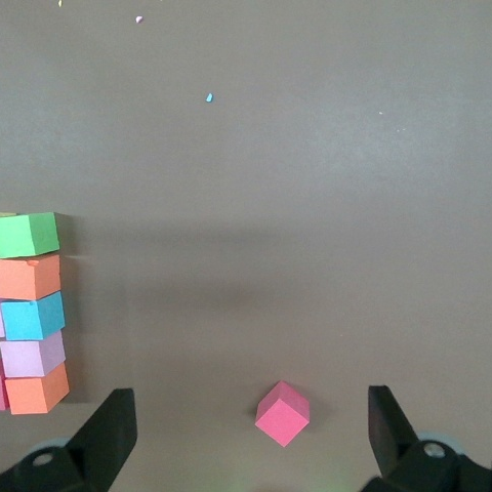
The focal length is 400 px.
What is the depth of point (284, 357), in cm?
64.3
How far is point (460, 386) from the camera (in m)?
0.635
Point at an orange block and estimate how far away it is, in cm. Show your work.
Location: (32, 395)
Edge pixels: (34, 377), (44, 412)
Span in pixels = √((44 − 34)² + (412 − 377)²) = 36 px
Real span ≈ 5.8 cm
Depth = focal length × real span / span in pixels = 400 × 5.8 / 36 = 64.4 cm
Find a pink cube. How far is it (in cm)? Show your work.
Location: (282, 414)
Edge pixels: (267, 434), (299, 394)
Span in pixels = √((299 − 267)² + (434 − 394)²) = 51 px
Real span ≈ 7.7 cm
Depth = focal length × real span / span in pixels = 400 × 7.7 / 51 = 60.4 cm
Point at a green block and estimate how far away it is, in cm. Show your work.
Location: (29, 235)
Edge pixels: (22, 216), (27, 255)
Span in pixels = √((27 − 22)² + (255 − 216)²) = 39 px
Real span ≈ 5.7 cm
Depth = focal length × real span / span in pixels = 400 × 5.7 / 39 = 58.5 cm
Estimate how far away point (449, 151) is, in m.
0.572
